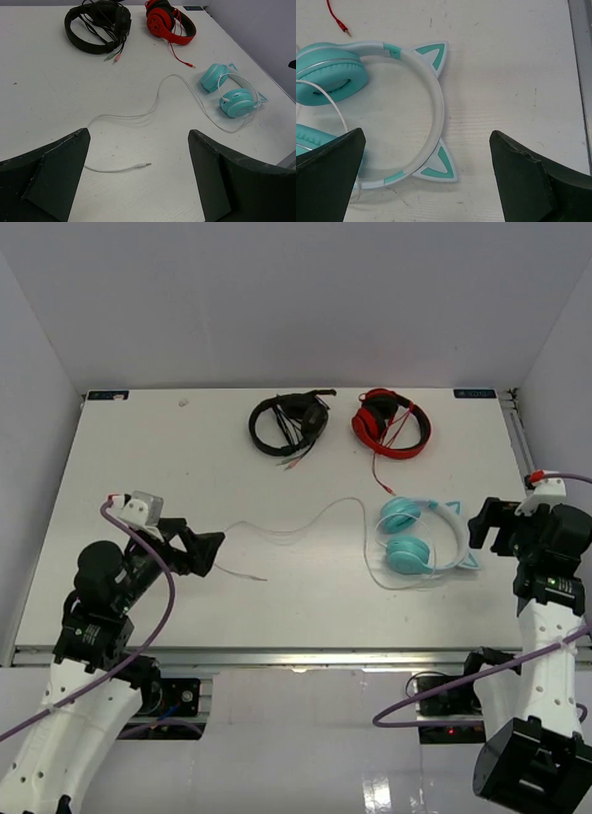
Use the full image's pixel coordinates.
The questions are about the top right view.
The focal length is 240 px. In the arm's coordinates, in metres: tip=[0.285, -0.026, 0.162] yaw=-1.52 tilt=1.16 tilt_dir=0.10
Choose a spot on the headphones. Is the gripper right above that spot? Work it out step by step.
Headphones: pixel (324, 75)
Going straight down, the gripper lands at: (443, 153)
Offset right in the image ≈ -0.126 m
Offset up in the image ≈ 0.080 m
Image right, in the arm's axes = (cos(yaw), sin(yaw)) = (cos(-1.52), sin(-1.52)) = (0.051, -0.999)
Image up, in the arm's axes = (-sin(yaw), cos(yaw)) = (0.999, 0.051)
Move = offset right · image right + offset up · image up = -0.126 · (0.051, -0.999) + 0.080 · (0.999, 0.051) = (0.073, 0.130) m
Goal = tip + move = (0.285, -0.026) + (0.073, 0.130) = (0.358, 0.104) m
Distance to move = √(0.073² + 0.130²) = 0.149 m
Lined up (within 0.02 m)? 0.149 ≥ 0.02, so no
